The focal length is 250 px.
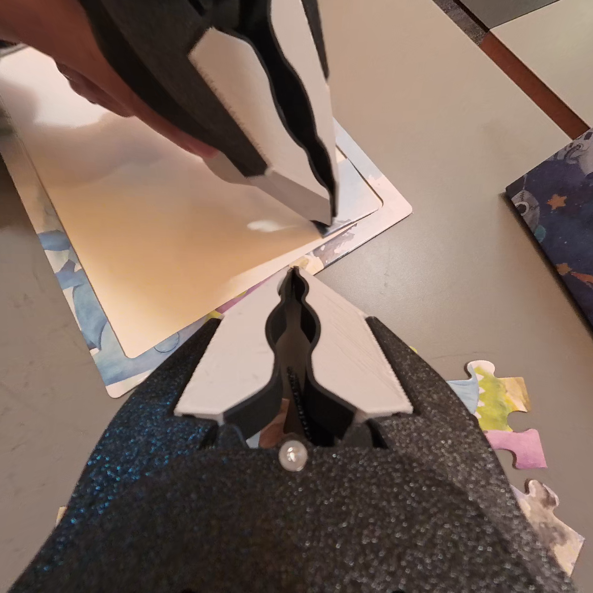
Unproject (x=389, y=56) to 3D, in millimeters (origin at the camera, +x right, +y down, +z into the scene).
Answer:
(77, -197, 204)

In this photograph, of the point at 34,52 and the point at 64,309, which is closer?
the point at 64,309

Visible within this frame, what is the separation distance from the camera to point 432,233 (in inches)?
6.49

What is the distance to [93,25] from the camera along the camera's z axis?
0.06 meters

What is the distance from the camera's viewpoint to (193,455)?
0.170 feet

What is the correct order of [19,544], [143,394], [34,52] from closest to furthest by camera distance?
[143,394] < [19,544] < [34,52]

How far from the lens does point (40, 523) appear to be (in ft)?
0.40

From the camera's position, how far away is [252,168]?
9.8 cm

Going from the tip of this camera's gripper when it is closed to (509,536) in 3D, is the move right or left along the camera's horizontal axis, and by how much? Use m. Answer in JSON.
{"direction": "right", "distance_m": 0.038}

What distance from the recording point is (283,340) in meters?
0.15

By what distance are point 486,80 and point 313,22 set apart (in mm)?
182

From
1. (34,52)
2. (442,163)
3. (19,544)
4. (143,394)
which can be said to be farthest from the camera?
(34,52)

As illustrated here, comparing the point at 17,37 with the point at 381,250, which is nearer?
the point at 17,37

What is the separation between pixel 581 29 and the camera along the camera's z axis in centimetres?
21.5

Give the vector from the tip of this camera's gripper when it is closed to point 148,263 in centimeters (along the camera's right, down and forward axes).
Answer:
(-9.3, -0.5, 0.4)

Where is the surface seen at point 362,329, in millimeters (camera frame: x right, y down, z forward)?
(24, 12, 90)

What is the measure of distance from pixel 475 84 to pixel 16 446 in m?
0.39

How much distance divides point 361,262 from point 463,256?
2.62 inches

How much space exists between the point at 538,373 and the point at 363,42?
0.28 meters

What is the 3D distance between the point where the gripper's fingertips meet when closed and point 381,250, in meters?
0.06

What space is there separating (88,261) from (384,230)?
191 millimetres

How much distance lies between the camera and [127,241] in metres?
0.16

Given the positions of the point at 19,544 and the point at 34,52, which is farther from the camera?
the point at 34,52

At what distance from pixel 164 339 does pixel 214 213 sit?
0.09 m

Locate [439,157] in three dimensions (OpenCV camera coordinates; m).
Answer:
(0.103, -0.101, 0.180)

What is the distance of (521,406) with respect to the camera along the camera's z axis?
138mm

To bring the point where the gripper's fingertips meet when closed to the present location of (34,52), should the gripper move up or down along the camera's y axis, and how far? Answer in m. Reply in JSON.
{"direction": "up", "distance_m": 0.181}
